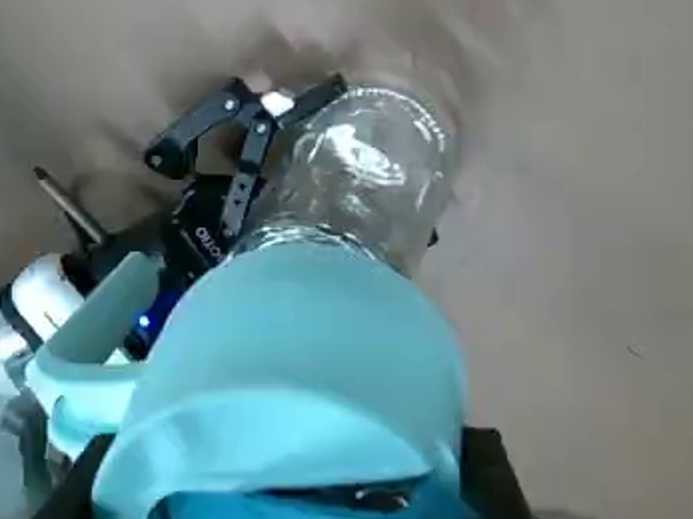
less depth (the light-blue round lid at (280, 438) vs the point at (520, 420)) = The light-blue round lid at (280, 438).
sensor-to-point at (78, 162) distance = 17.8 inches.
depth order the point at (674, 140) vs the point at (66, 166) - farther = The point at (66, 166).
measured depth of the point at (566, 346) = 17.4 inches.
